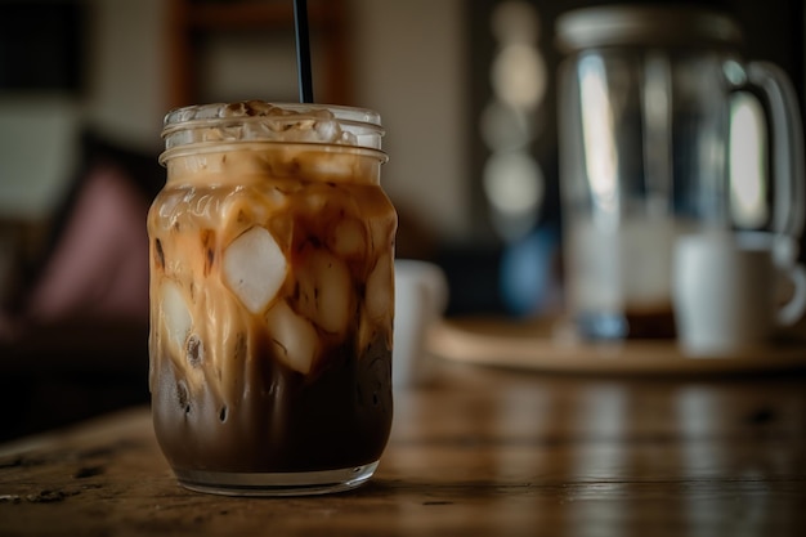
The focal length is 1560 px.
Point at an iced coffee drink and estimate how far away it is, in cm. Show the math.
Pixel: (272, 299)
Opposite edges: (272, 106), (272, 492)
Span in the image = 492 - 106 = 386 px
Physical span ≈ 12.9 cm
Distance = focal length · physical span / span in the image = 1560 · 12.9 / 386 = 52.1 cm
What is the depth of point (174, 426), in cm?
52.4
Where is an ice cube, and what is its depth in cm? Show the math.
Pixel: (254, 268)
Opposite edges: (254, 227), (255, 312)
Span in the image = √((255 - 254)² + (312 - 227)²) = 85 px
Physical span ≈ 2.8 cm
Distance = focal length · physical span / span in the image = 1560 · 2.8 / 85 = 51.4 cm
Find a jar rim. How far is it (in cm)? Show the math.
Pixel: (271, 126)
Opposite edges: (162, 129), (381, 126)
Span in the image = √((381 - 162)² + (129 - 126)²) = 219 px
Physical span ≈ 7.4 cm
Distance = focal length · physical span / span in the image = 1560 · 7.4 / 219 = 52.7 cm
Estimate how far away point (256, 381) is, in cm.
50.9
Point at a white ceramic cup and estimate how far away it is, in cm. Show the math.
Pixel: (416, 318)
Opposite edges: (408, 385), (422, 262)
Span in the image = √((422 - 408)² + (385 - 262)²) = 124 px
Physical span ≈ 7.5 cm
Distance = focal length · physical span / span in the image = 1560 · 7.5 / 124 = 94.4 cm
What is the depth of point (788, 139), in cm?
111.9
